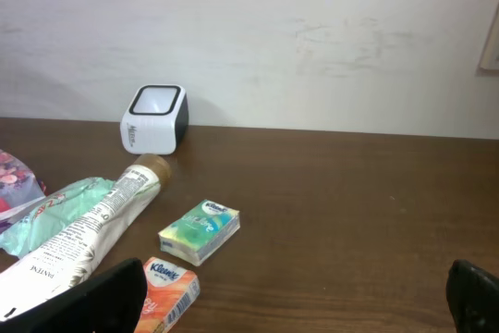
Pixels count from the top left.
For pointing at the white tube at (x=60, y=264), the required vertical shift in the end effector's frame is down.
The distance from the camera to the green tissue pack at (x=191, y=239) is 0.304 meters.
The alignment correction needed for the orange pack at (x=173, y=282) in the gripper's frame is 0.106 meters left and 0.132 meters down.
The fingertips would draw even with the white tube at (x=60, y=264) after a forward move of 0.131 meters.
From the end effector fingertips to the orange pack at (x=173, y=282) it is 0.210 meters.
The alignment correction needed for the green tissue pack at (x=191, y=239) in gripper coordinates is 0.104 meters left and 0.123 meters down.
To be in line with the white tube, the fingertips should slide 0.209 meters left.
